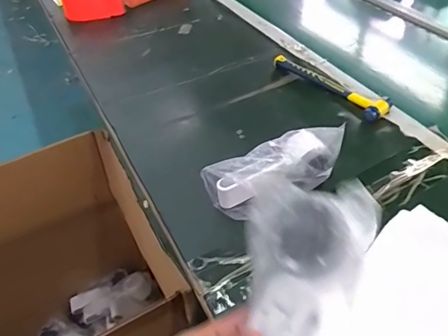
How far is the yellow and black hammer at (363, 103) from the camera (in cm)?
76.8
